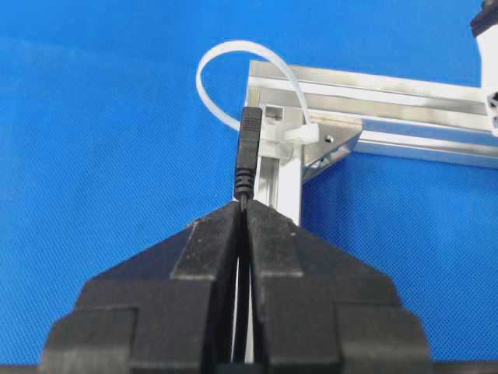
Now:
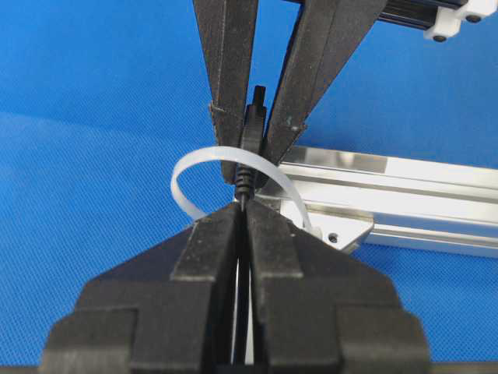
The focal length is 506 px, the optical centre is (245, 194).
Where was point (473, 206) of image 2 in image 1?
[447, 115]
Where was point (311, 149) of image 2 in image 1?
[308, 68]
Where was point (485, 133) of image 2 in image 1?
[463, 66]
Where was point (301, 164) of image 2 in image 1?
[300, 80]
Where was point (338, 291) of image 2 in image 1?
on the gripper
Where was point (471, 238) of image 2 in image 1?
[447, 144]
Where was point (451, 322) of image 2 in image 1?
[429, 216]
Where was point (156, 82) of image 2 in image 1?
[172, 22]
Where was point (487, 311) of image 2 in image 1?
[460, 208]
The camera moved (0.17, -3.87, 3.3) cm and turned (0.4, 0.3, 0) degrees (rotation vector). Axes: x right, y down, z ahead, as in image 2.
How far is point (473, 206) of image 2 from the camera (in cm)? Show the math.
Same point in image 1: (447, 115)
Lens distortion: small
Corrected for the turn = (447, 115) rotated by (-0.4, -0.3, 0) degrees = (444, 119)
Parallax in y = 119 - 206 = -87 px
Pixels from centre = 119 - 194 = -75 px
Depth = (focal length · move down - pixels from centre · move ahead) / parallax = (506 · (-3.87) - (-75) · 3.3) / (-87) = (-1958.22 - (-247.5)) / (-87) = -1710.72 / (-87) = 19.7 cm
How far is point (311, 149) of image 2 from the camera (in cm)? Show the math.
Same point in image 1: (308, 68)
Lens distortion: small
Corrected for the turn = (308, 68) rotated by (-0.4, -0.3, 0) degrees = (305, 72)
Parallax in y = 72 - 149 = -77 px
Pixels from centre = 72 - 194 = -122 px
Depth = (focal length · move down - pixels from centre · move ahead) / parallax = (506 · (-3.87) - (-122) · 3.3) / (-77) = (-1958.22 - (-402.6)) / (-77) = -1555.62 / (-77) = 20.2 cm
